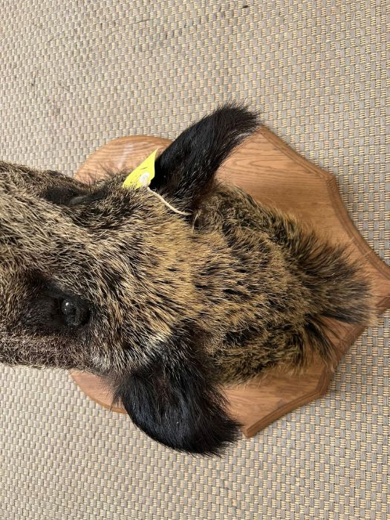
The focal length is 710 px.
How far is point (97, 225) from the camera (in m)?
0.766
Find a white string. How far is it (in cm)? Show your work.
Location: (168, 203)
Endpoints: (148, 189), (186, 215)
Apparent size = √((186 − 148)² + (215 − 189)²) = 46 px
True size ≈ 5.1 cm
Depth = focal length × true size ÷ apparent size = 710 × 5.1 ÷ 46 = 78.7 cm
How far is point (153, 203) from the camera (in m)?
0.771
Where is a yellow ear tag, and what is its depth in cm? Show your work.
Location: (141, 174)
Endpoints: (129, 187), (156, 150)
Apparent size = √((156 − 129)² + (187 − 150)²) = 46 px
True size ≈ 5.1 cm
Depth = focal length × true size ÷ apparent size = 710 × 5.1 ÷ 46 = 78.7 cm
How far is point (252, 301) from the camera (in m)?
0.807
